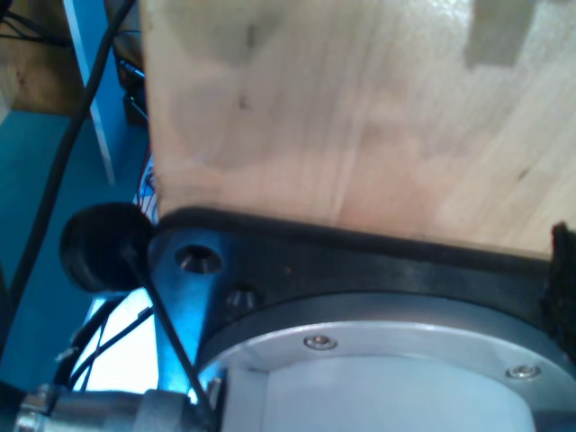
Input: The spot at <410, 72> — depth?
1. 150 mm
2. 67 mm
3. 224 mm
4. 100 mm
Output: 4
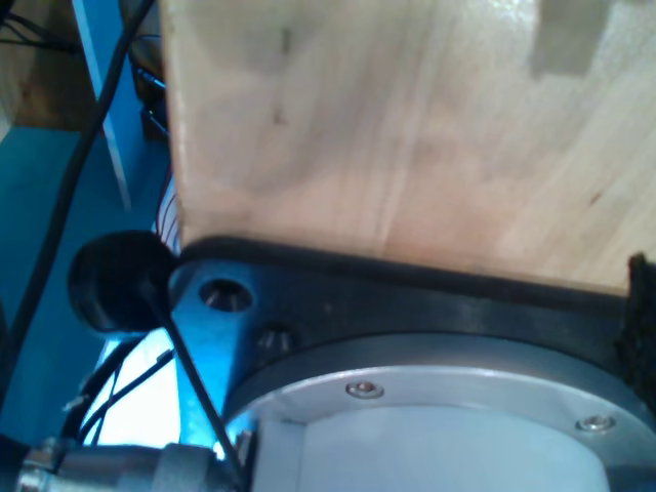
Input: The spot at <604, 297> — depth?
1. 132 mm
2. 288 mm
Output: 1
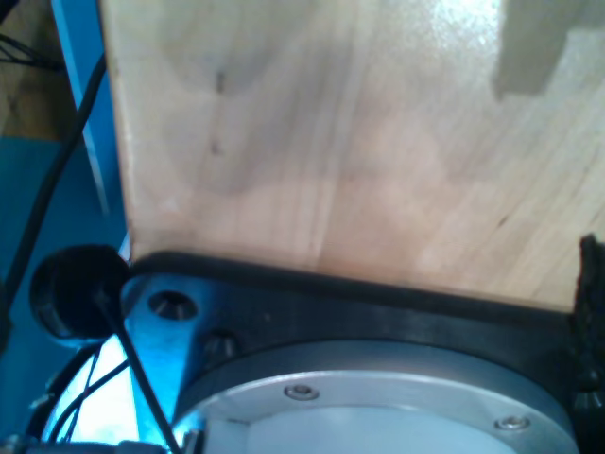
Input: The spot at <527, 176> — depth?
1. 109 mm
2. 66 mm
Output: 1
